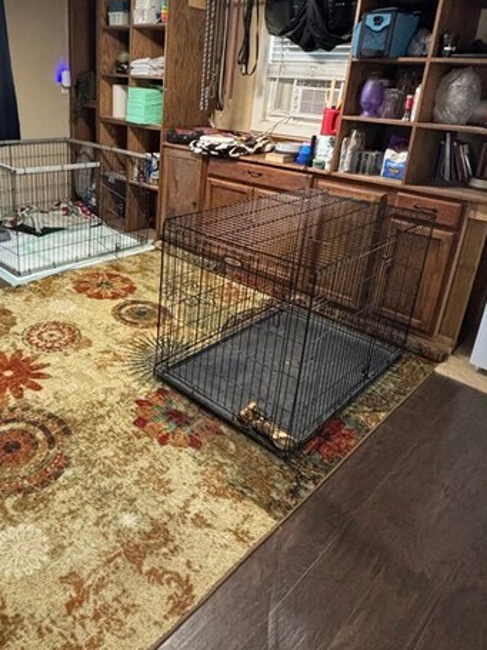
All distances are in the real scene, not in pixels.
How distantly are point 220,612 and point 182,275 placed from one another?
2053 mm

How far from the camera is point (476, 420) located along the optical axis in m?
2.49

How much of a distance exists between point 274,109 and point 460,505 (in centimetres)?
296

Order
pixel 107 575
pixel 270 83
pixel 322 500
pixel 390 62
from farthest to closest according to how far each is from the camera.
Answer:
pixel 270 83, pixel 390 62, pixel 322 500, pixel 107 575

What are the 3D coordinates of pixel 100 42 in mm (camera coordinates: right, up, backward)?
(-1277, 2550, -3906)

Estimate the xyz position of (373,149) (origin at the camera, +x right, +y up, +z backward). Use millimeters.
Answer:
(800, 1140, -3133)

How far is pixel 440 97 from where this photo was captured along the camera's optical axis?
2.67 metres

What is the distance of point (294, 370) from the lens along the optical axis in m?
2.63

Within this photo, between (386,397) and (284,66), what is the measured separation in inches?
101

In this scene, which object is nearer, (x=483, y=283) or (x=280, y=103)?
(x=483, y=283)

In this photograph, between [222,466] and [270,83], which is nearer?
[222,466]

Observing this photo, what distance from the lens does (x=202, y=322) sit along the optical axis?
293 cm

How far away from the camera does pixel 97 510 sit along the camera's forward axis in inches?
67.7

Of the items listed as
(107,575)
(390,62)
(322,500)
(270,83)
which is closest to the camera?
(107,575)

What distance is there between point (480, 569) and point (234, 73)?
11.5ft

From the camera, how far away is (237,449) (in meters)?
2.11

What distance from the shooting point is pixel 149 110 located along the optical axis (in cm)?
377

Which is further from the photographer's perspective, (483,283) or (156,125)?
(156,125)

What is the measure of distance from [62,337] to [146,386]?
0.61 m

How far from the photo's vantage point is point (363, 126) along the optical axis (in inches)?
119

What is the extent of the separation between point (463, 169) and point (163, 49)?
8.51 ft

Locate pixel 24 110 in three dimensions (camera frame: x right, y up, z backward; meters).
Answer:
(-2.01, 1.98, -4.00)

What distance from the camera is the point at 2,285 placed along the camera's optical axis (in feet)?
10.0
